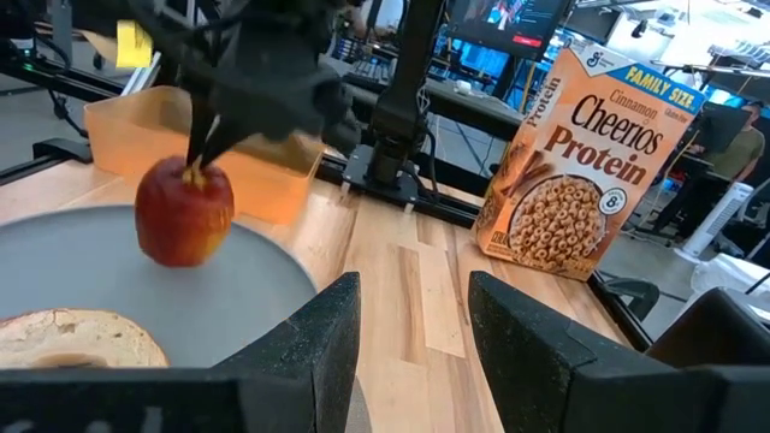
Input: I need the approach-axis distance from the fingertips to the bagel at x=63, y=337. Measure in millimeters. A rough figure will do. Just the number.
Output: 96
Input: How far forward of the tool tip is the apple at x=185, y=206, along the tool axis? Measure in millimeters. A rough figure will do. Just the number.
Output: 176
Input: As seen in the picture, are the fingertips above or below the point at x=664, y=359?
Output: above
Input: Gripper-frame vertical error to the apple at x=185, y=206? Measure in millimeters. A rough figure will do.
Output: 36 down
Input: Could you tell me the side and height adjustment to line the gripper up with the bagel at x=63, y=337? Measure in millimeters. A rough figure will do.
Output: 201 left; 92 down
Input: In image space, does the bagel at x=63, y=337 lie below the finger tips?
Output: yes
